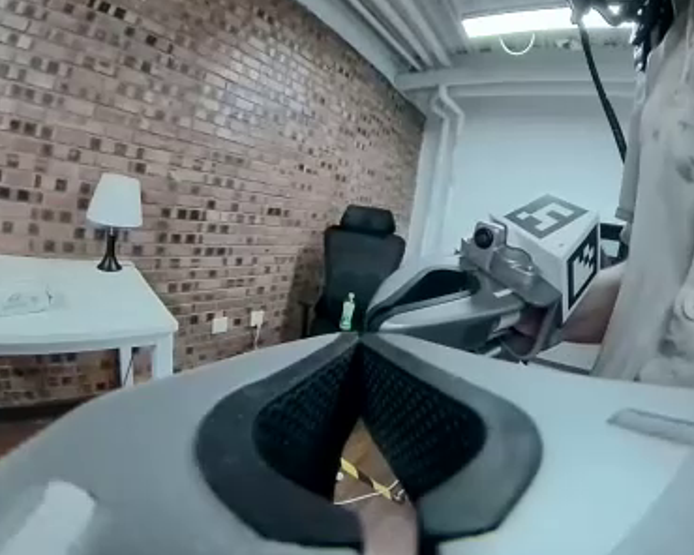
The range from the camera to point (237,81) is 43.7 in.
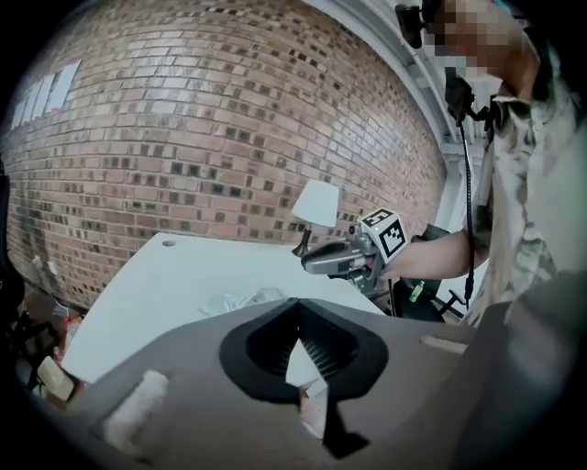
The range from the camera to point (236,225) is 23.8 in.
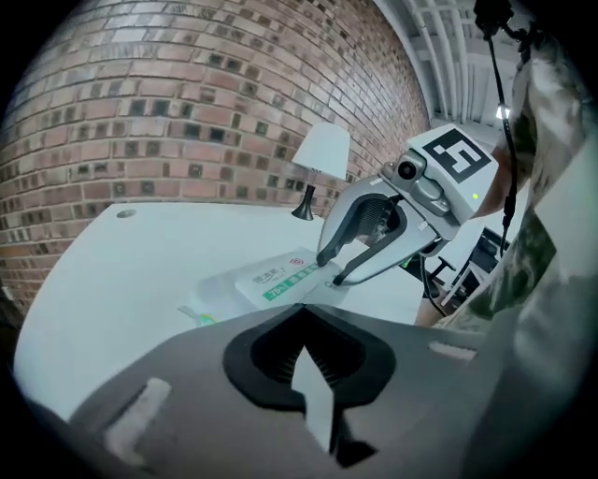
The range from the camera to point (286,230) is 16.3 in.
